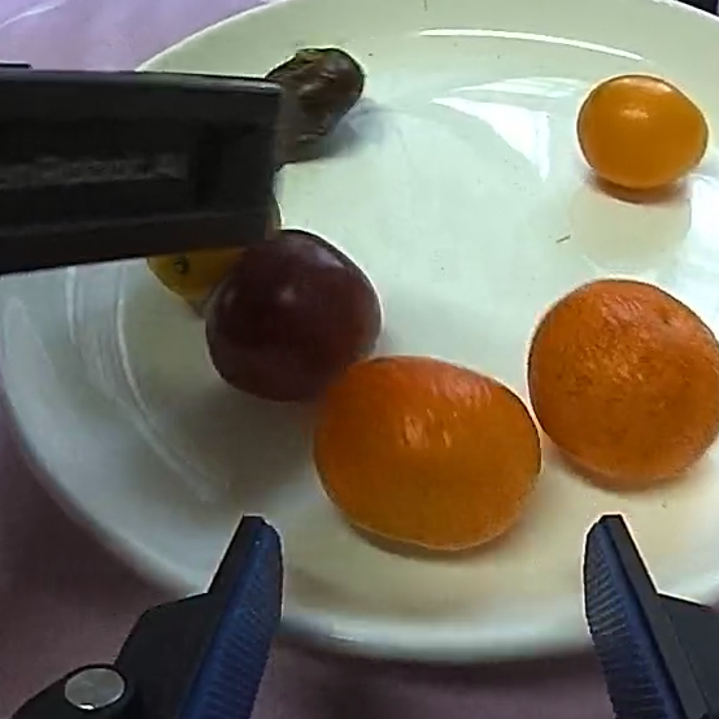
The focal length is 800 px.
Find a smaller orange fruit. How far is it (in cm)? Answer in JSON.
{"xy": [643, 133], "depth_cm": 21.9}
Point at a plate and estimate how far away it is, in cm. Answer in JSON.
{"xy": [456, 186], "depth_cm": 24.2}
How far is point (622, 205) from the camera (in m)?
0.232
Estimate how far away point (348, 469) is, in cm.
15.0
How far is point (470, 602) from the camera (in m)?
0.152
